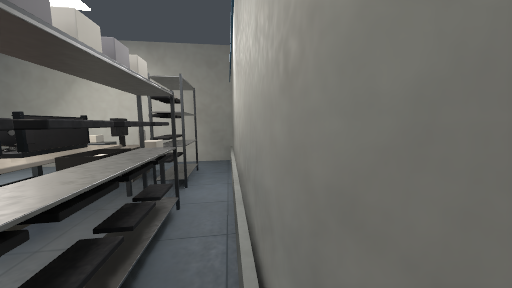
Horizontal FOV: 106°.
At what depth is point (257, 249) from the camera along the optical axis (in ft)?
3.78

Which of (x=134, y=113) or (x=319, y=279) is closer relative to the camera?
(x=319, y=279)

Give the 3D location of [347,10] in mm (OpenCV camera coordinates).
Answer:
(116, -169, 244)

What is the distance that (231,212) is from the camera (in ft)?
9.45

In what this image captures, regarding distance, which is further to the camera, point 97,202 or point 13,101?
point 13,101

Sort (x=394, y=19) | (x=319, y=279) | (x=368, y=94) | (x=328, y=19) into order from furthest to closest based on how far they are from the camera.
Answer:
(x=319, y=279)
(x=328, y=19)
(x=368, y=94)
(x=394, y=19)

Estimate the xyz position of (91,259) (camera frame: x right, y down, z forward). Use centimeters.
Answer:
(-107.0, 75.1, 125.5)

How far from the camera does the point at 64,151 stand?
3505 mm

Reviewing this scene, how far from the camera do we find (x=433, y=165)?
0.480 ft

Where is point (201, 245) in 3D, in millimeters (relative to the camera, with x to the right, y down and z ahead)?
(-595, 1107, 2106)

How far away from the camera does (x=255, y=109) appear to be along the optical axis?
1.08 metres

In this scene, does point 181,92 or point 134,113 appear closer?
point 181,92

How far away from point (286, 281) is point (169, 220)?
2.55 metres

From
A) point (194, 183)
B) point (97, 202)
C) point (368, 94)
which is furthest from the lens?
point (194, 183)

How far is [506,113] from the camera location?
0.352 ft

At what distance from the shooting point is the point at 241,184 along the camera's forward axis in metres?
2.56

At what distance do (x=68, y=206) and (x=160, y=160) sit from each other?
1.37 meters

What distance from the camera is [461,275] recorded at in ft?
0.43

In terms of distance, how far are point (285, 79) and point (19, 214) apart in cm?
110.5

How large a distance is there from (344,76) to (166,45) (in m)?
7.53

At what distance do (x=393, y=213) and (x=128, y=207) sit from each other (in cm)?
244.7

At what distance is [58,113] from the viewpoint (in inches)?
241.11

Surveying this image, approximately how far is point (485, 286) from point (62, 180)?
5.652ft
